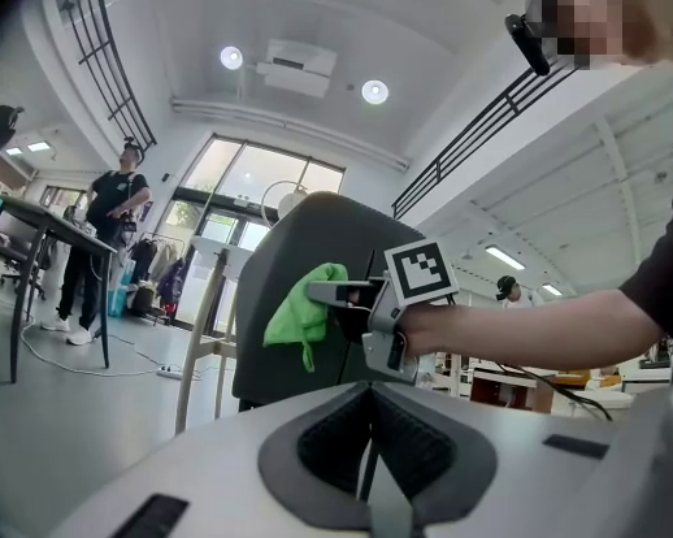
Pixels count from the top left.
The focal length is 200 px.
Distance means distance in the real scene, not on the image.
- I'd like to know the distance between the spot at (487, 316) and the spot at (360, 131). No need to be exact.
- 523 cm
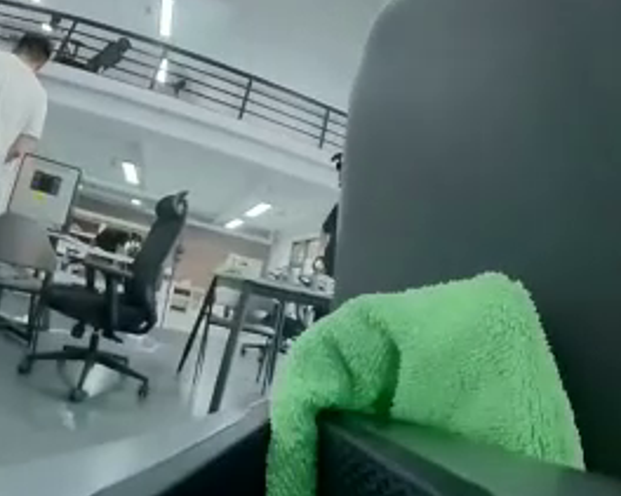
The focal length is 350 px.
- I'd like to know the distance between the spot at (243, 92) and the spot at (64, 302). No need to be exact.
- 424 cm
